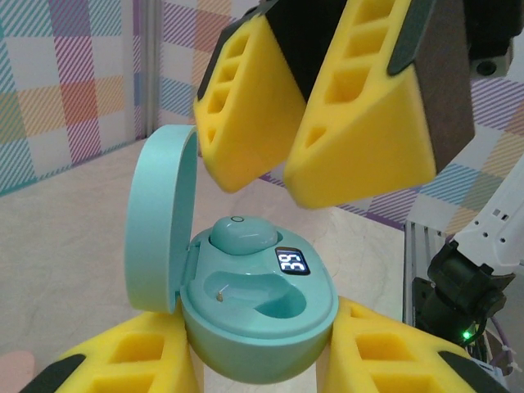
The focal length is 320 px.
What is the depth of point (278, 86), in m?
0.123
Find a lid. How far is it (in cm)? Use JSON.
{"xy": [160, 205], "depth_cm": 5.5}
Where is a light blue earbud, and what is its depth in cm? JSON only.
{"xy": [237, 235], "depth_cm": 9.3}
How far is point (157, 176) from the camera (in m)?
0.057
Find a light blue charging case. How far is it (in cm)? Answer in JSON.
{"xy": [254, 286], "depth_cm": 8.4}
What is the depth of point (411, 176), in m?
0.085
